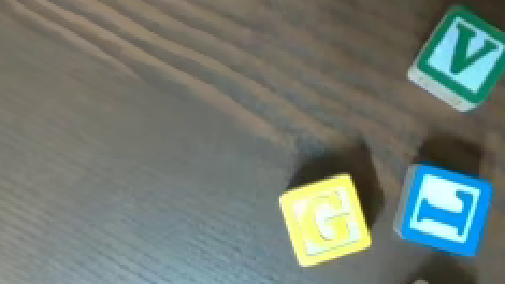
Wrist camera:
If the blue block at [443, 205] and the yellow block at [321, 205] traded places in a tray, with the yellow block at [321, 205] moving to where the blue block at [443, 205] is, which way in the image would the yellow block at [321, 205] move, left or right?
Right.

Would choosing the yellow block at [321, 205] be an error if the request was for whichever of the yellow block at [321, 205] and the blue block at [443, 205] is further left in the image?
No.

